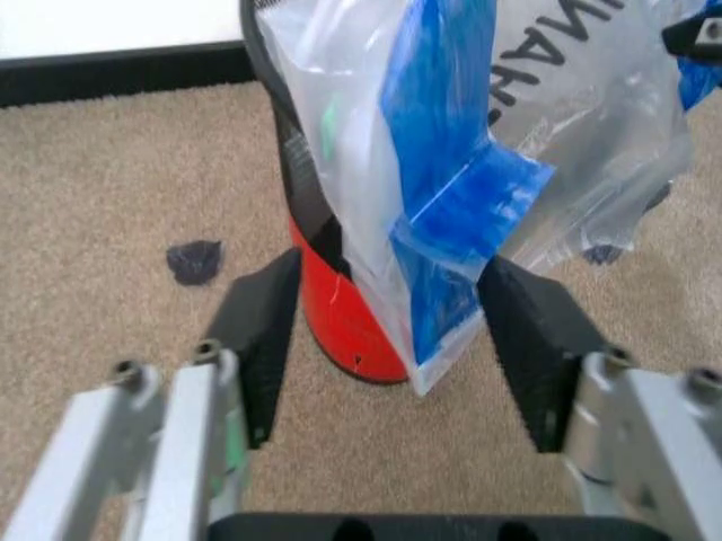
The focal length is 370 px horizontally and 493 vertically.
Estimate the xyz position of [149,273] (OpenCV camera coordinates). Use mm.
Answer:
(-241, 0, 418)

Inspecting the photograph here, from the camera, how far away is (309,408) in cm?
37.9

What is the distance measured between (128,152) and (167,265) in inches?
5.94

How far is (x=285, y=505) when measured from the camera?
0.334m

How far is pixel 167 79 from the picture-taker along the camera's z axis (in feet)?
1.687

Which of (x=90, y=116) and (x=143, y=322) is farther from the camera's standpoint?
(x=90, y=116)

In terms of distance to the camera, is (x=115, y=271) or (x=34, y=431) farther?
(x=115, y=271)

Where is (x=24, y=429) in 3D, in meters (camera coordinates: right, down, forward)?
(-0.313, 0.110, 0.341)

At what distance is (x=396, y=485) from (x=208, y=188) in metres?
0.352

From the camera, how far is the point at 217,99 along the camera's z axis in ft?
1.749

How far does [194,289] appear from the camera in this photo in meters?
0.417

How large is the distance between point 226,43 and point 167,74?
0.294 ft

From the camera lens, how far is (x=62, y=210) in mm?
438

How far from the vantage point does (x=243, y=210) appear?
46.7cm

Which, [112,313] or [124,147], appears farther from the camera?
[124,147]

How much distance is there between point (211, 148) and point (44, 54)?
214mm

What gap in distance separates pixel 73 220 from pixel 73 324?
4.23 inches

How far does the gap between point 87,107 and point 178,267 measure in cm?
24.7

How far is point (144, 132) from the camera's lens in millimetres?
496

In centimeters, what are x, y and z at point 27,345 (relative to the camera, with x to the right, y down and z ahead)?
(-33.9, 5.5, 37.2)

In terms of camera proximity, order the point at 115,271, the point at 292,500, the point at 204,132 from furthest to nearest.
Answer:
1. the point at 204,132
2. the point at 115,271
3. the point at 292,500

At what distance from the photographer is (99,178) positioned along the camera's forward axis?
1.511 ft

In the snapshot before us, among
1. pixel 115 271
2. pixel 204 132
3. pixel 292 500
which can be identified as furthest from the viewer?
pixel 204 132
